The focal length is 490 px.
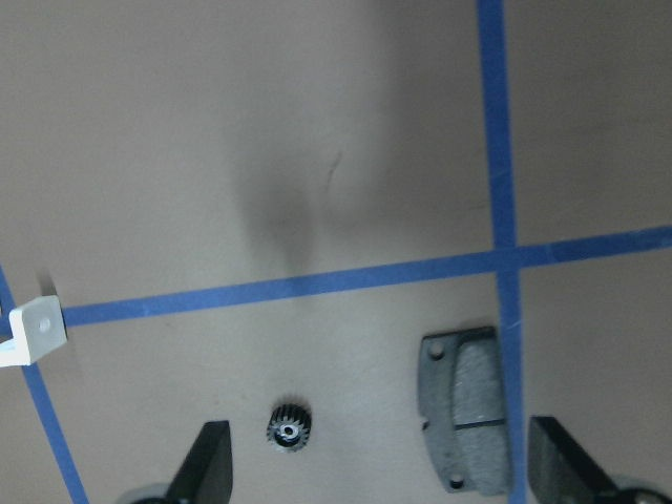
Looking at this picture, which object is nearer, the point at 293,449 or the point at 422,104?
the point at 422,104

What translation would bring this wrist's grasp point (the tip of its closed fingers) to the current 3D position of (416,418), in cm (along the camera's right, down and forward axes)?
(2.6, 2.5, 8.3)

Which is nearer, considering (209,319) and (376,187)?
(376,187)

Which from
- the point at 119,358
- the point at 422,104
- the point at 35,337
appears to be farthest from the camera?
the point at 119,358

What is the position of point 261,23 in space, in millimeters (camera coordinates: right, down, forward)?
(-31, -92, 194)

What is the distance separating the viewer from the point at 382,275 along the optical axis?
0.222 m

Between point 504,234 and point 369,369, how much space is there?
0.295 ft

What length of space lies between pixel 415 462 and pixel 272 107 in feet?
0.618

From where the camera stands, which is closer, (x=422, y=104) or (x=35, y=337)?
(x=422, y=104)

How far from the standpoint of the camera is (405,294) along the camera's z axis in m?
0.224

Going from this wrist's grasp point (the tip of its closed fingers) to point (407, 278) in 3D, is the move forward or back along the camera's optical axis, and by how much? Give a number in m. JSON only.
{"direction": "forward", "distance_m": 0.062}

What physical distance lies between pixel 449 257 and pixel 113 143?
15.6 centimetres

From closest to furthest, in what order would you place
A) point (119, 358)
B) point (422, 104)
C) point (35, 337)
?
point (422, 104) → point (35, 337) → point (119, 358)

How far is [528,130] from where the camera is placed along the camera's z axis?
0.199m

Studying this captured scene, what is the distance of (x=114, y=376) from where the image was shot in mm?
249

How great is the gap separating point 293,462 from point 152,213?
14.6 centimetres

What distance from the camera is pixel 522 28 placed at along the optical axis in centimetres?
18.8

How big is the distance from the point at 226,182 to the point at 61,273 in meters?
0.095

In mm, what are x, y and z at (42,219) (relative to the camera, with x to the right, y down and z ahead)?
(-138, -16, 226)

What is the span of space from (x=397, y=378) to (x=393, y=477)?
0.194 feet

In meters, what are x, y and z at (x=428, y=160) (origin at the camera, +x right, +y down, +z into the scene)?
(0.038, -0.040, 0.205)

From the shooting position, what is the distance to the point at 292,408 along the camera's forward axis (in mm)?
244

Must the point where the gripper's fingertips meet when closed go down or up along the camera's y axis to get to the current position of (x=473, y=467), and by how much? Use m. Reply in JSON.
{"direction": "down", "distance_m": 0.048}

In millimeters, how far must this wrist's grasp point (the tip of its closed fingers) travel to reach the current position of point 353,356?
76

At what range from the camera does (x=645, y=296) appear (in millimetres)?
217

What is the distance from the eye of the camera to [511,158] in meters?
0.203

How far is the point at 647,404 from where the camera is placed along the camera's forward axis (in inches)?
9.15
